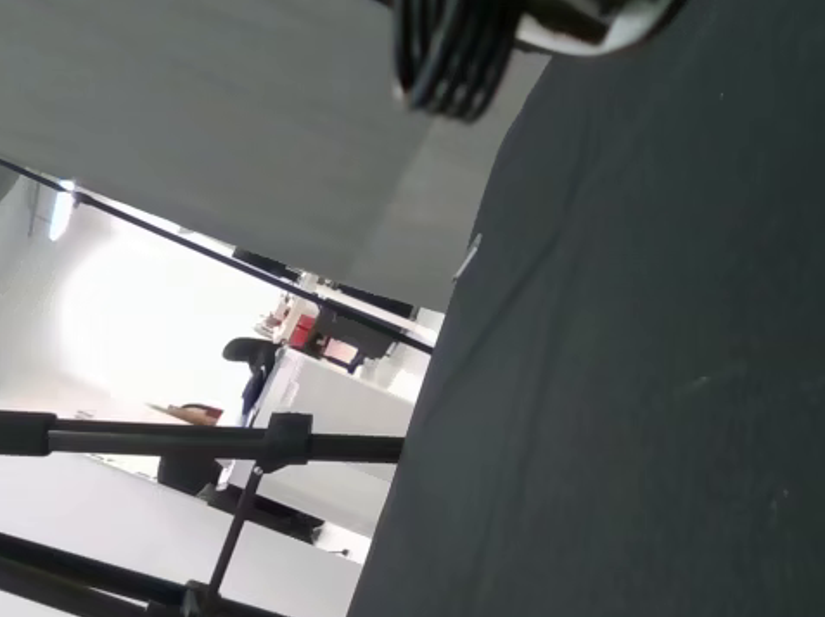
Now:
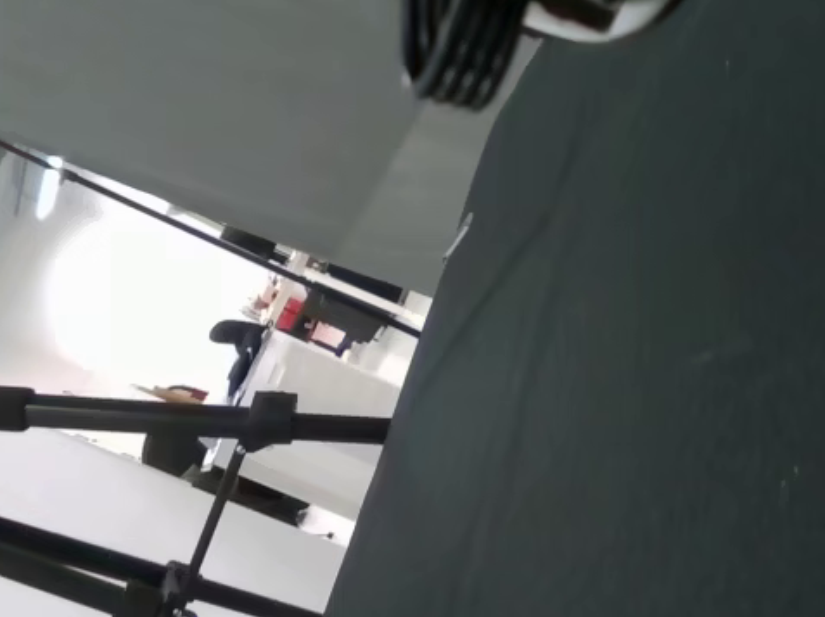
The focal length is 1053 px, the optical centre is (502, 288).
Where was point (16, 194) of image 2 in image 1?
[30, 216]
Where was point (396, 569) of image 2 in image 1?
[412, 586]
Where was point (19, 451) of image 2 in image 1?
[40, 474]
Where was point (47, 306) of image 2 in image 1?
[61, 327]
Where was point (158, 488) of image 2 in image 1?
[174, 507]
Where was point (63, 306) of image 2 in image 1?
[77, 327]
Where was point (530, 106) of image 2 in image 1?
[535, 128]
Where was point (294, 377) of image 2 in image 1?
[308, 394]
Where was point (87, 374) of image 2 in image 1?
[102, 394]
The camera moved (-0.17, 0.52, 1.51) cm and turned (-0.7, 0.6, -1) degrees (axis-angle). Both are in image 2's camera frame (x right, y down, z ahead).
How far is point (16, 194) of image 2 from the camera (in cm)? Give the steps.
In image 1: (30, 216)
Lens distortion: small
Corrected for the turn = (30, 216) rotated by (0.7, -0.6, 1) degrees = (18, 194)
Parallax in x = 18 - 16 = 2 px, too small to triangulate
Estimated depth: about 664.4 cm
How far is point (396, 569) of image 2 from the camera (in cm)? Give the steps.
In image 1: (412, 586)
Lens distortion: small
Corrected for the turn = (412, 586) rotated by (0.7, -0.6, 1) degrees = (396, 571)
Parallax in y = 571 - 569 = 2 px, too small to triangulate
Estimated depth: about 50.3 cm
